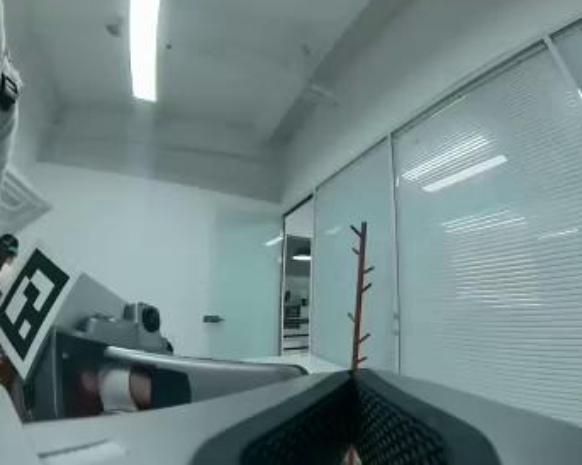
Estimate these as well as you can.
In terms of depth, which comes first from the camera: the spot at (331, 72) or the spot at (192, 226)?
the spot at (331, 72)
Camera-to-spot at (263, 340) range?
10.3 feet
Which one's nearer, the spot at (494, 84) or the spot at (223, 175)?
the spot at (494, 84)
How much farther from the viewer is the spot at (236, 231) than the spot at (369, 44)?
3.2 feet
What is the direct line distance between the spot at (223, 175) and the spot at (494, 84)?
10.2 feet
